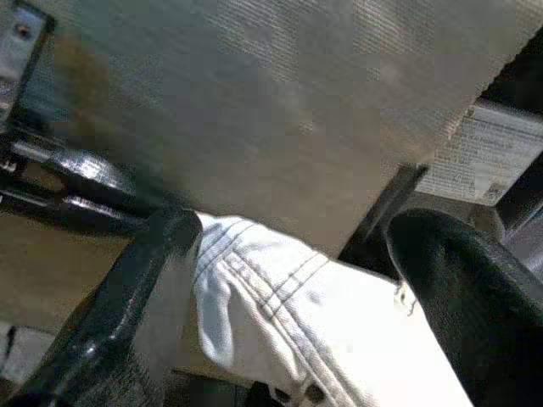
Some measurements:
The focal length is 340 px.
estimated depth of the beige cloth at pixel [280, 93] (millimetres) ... 158
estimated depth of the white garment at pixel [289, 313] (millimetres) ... 146
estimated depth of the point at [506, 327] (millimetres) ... 62
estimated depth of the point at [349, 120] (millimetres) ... 166
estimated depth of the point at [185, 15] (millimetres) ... 139
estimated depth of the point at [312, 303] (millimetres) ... 151
